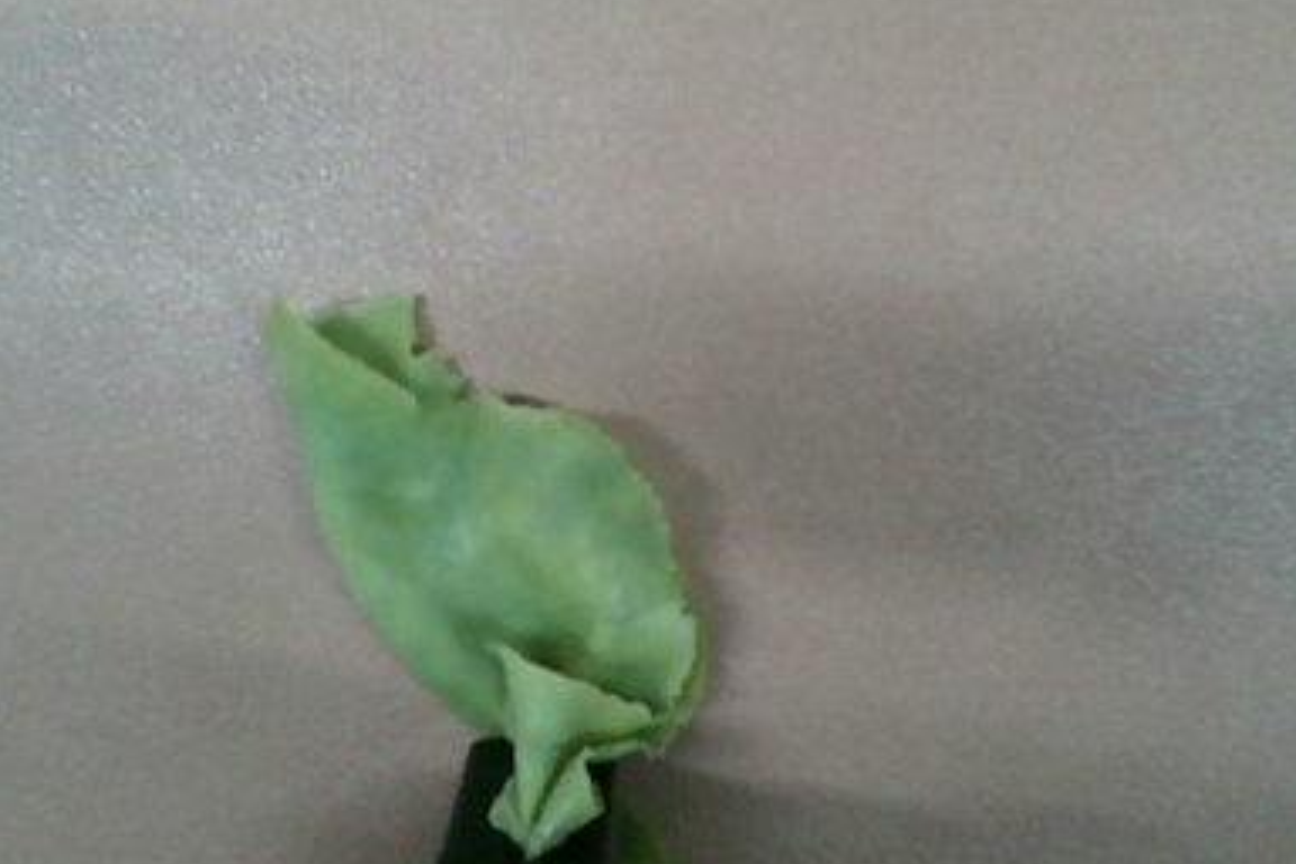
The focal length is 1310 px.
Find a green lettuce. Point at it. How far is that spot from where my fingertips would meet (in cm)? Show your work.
Where the fingertips would meet: at (539, 860), depth ≈ 16.4 cm
Green lettuce: at (494, 534), depth ≈ 15.4 cm
Forward = object depth - fingertip depth = 15.4 - 16.4 = -1.0 cm
Right of the fingertips ≈ -0.5 cm
Down from the fingertips ≈ -4.2 cm
Total distance = sqrt(forward^2 + right^2 + down^2) = sqrt((-1.0)^2 + (-0.5)^2 + (-4.2)^2) = 4.3 cm
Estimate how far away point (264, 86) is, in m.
0.160
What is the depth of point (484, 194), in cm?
15.8
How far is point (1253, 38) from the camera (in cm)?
15.1
